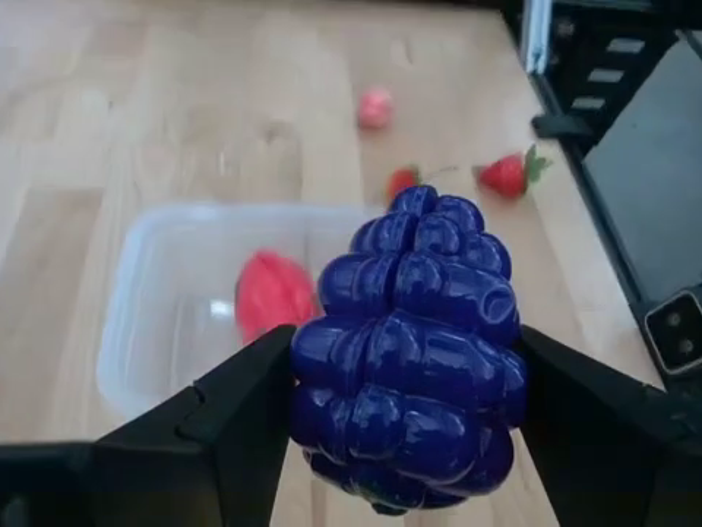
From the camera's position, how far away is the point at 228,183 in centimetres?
35.8

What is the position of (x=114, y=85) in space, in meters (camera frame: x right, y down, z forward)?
(-0.202, -0.152, 0.408)

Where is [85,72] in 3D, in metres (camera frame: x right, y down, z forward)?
(-0.229, -0.165, 0.414)

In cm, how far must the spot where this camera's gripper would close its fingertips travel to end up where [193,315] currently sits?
21.6

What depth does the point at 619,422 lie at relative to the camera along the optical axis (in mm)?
65

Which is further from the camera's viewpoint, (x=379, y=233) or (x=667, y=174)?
(x=667, y=174)

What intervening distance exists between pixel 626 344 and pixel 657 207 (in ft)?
4.324

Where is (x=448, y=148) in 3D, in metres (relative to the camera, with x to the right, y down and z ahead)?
(0.084, -0.100, 0.409)

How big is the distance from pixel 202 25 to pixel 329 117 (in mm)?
178

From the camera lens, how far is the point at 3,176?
340 millimetres

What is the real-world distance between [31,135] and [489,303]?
40.0 cm

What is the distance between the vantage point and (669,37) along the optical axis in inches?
23.07

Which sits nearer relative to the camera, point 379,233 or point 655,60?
point 379,233

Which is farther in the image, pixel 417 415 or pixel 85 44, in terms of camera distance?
pixel 85 44

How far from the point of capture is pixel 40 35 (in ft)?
1.427

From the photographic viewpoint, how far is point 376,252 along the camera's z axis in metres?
0.102

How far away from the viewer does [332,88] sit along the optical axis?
1.444 ft

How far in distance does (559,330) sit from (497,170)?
13.1 cm

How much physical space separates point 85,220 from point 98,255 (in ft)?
0.107

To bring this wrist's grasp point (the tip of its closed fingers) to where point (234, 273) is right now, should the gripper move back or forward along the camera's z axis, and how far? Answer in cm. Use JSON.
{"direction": "forward", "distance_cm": 20.5}

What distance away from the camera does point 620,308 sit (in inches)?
13.09

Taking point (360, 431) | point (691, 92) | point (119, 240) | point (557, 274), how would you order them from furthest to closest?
point (691, 92) > point (557, 274) > point (119, 240) > point (360, 431)

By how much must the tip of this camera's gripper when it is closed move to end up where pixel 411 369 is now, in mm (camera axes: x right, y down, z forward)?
(-2, -1, -25)

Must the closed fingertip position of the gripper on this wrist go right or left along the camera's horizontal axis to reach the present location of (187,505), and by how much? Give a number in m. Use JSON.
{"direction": "left", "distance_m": 0.031}

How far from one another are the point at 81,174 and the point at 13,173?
4.5 cm

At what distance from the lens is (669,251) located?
4.233ft

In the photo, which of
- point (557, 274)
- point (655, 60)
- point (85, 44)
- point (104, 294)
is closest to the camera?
point (104, 294)
